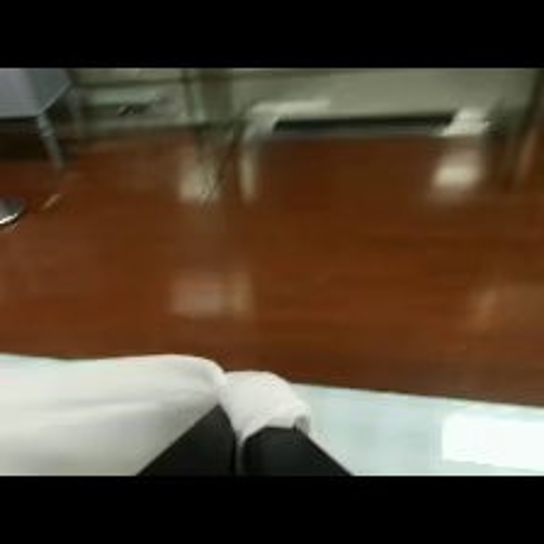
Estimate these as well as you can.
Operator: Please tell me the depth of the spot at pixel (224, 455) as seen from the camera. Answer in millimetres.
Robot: 148 mm
